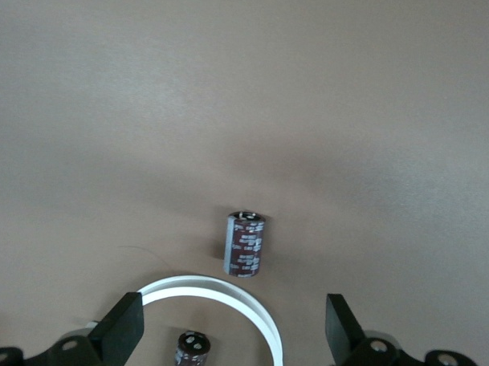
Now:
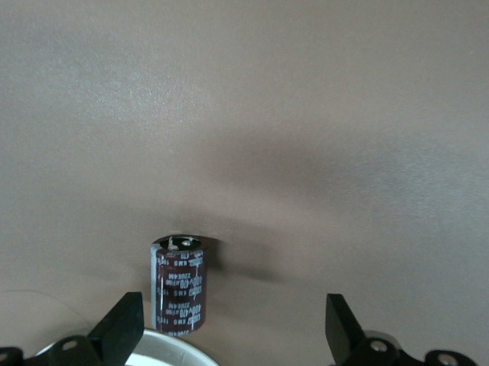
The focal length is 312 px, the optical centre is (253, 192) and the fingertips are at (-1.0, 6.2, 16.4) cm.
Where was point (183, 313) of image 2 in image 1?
[248, 262]
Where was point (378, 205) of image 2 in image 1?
[379, 197]
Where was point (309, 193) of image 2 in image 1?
[331, 187]
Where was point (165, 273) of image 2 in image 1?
[240, 234]
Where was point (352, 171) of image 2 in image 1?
[362, 173]
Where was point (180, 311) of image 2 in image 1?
[247, 260]
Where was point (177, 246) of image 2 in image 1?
[246, 218]
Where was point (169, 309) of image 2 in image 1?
[240, 258]
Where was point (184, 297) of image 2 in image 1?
[250, 251]
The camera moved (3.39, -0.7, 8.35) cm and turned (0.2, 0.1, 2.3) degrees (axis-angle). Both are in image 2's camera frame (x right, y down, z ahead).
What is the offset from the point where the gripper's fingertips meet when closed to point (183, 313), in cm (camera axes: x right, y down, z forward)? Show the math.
In image 1: (248, 262)
Lens distortion: small
Corrected for the turn = (248, 262) rotated by (-0.2, -0.1, -2.3) degrees = (250, 263)
Shift in x = 250 - 183 = 67 px
Pixels from centre = 250 - 253 = -3 px
Depth = (focal length * move right - pixels from centre * move ahead) / shift = (312 * 3.39 - (-3) * 8.35) / 67 = (1057.68 - (-25.05)) / 67 = 1082.73 / 67 = 16.2 cm
Right of the camera = (x - centre x) * depth / focal length = (183 - 253) * 16.2 / 312 = -3.6 cm
Down from the camera = (y - centre y) * depth / focal length = (313 - 192) * 16.2 / 312 = 6.3 cm
Offset = (right, down, depth) - fingertips = (-3.6, 6.3, 16.2) - (-1.0, 6.2, 16.4) = (-2.6, 0.1, -0.2) cm
Between the fingers? maybe
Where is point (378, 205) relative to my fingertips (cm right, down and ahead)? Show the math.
In image 1: (379, 197)
Lens distortion: small
Corrected for the turn = (379, 197) rotated by (-0.2, -0.1, -2.3) degrees = (378, 193)
Shift in y = 193 - 205 = -12 px
Pixels from centre = 193 - 192 = 1 px
Depth = (focal length * move down - pixels from centre * move ahead) / shift = (312 * (-0.7) - 1 * 8.35) / (-12) = (-218.4 - 8.35) / (-12) = -226.75 / (-12) = 18.9 cm
Right of the camera = (x - centre x) * depth / focal length = (378 - 253) * 18.9 / 312 = 7.6 cm
Down from the camera = (y - centre y) * depth / focal length = (205 - 192) * 18.9 / 312 = 0.8 cm
Offset = (right, down, depth) - fingertips = (7.6, 0.8, 18.9) - (-1.0, 6.2, 16.4) = (8.6, -5.4, 2.5) cm
Between the fingers? no
